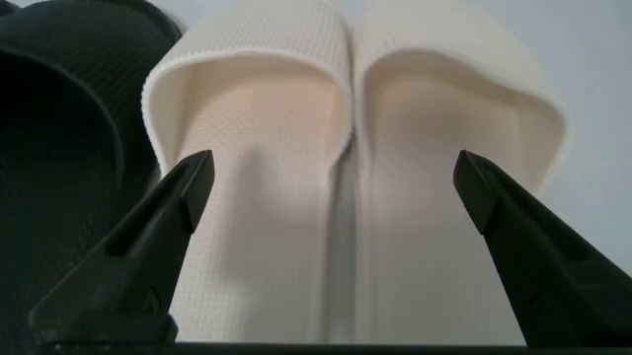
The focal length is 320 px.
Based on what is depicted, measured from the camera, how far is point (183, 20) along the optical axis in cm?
26.5

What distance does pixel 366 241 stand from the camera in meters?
0.187

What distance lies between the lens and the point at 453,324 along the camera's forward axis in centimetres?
16.6

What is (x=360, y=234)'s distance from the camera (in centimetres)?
18.7

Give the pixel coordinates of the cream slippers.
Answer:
[286, 197]

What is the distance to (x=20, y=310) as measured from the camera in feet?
0.526

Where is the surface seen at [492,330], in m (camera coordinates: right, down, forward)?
(0.090, 0.079, 0.163)

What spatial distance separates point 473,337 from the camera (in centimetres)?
16.4

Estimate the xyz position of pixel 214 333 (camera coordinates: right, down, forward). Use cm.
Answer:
(-4.9, 7.7, 15.8)

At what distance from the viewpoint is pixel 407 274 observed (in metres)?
0.178

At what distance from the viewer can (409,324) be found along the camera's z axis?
6.64 inches
